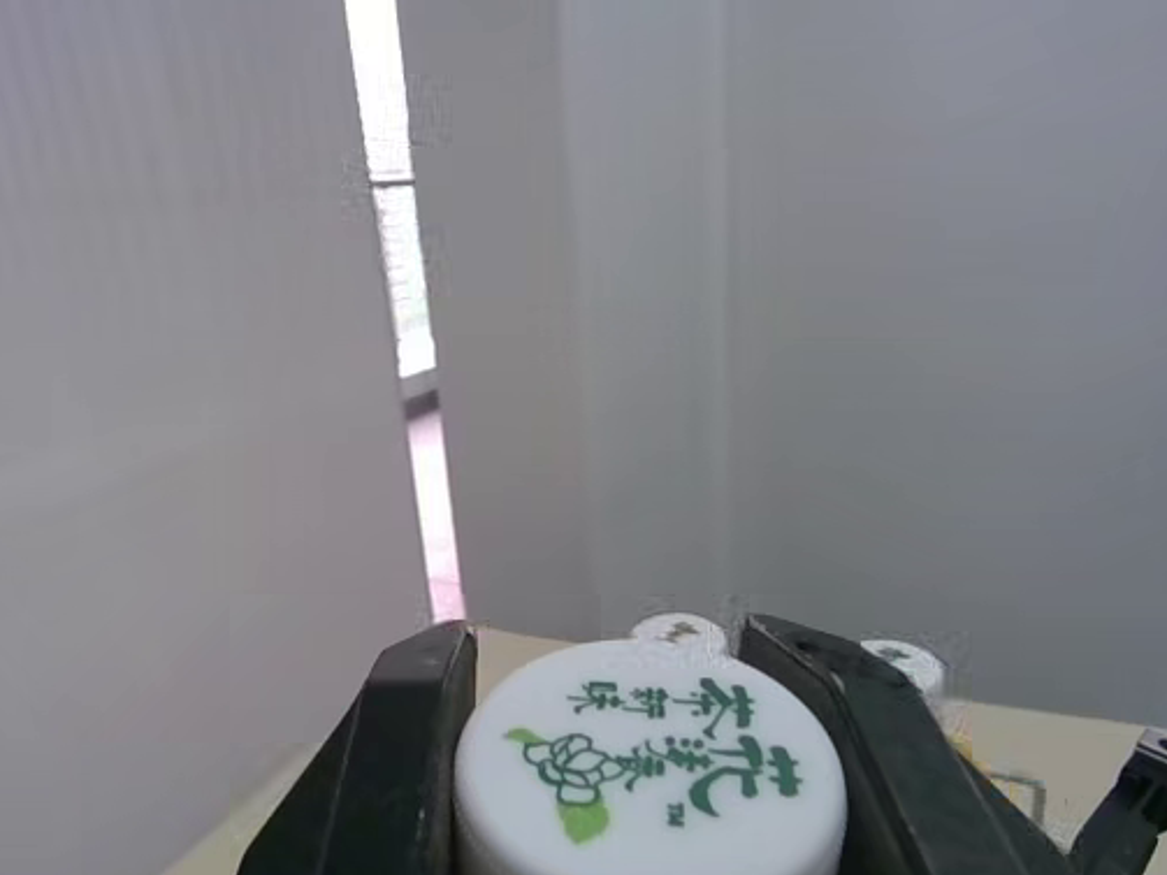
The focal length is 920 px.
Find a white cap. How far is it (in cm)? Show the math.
Position in the image: (653, 790)
Edges: (458, 850), (838, 850)
Apparent size = 838 − 458 = 380 px
Real size ≈ 2.7 cm
Depth = focal length × real size ÷ apparent size = 920 × 2.7 ÷ 380 = 6.5 cm
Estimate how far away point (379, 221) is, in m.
0.88
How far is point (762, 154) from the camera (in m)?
0.83
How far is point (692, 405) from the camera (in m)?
0.94
